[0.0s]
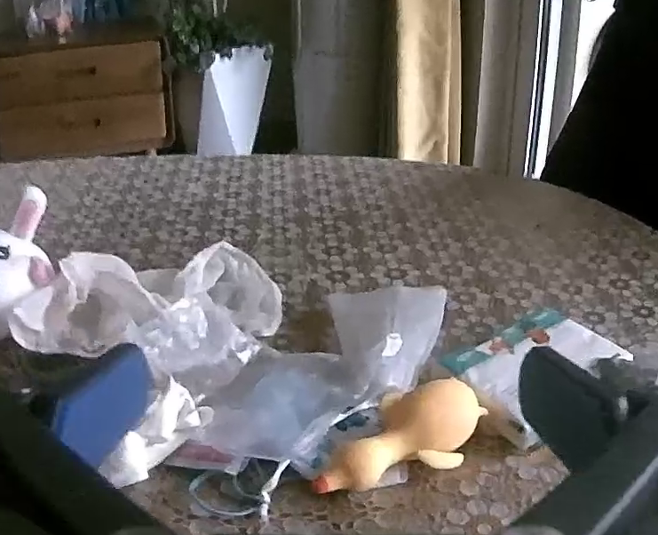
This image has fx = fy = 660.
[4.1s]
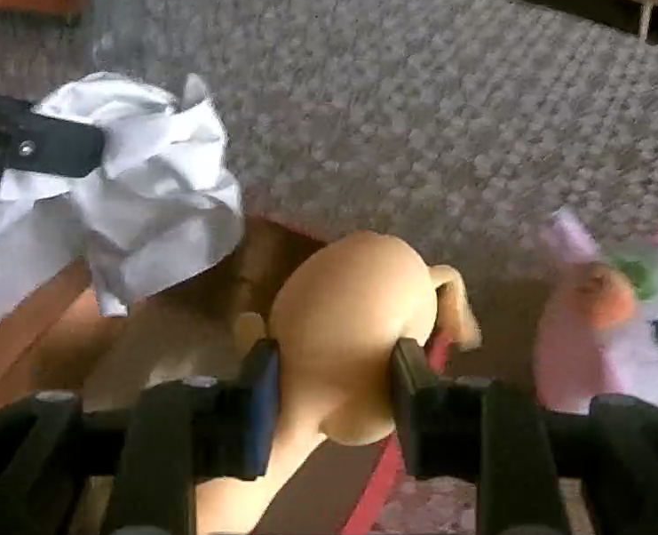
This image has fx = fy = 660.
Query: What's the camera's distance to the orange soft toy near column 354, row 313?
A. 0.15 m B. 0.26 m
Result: A. 0.15 m
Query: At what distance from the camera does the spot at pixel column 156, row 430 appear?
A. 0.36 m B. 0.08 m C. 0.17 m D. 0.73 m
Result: B. 0.08 m
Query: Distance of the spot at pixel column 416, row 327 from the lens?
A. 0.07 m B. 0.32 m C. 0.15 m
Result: C. 0.15 m
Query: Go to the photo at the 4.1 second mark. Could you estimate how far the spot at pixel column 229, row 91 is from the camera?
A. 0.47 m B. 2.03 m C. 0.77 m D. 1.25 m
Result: A. 0.47 m
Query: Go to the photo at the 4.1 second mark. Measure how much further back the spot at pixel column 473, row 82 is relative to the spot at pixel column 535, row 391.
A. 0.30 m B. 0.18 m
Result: B. 0.18 m
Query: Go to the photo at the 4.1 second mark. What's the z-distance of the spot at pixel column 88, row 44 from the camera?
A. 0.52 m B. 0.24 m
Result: A. 0.52 m
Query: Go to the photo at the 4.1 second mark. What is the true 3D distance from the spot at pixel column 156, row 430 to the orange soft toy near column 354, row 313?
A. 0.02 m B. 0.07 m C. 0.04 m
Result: B. 0.07 m
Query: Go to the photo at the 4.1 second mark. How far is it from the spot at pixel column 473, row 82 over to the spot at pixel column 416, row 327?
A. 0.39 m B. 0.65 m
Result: A. 0.39 m
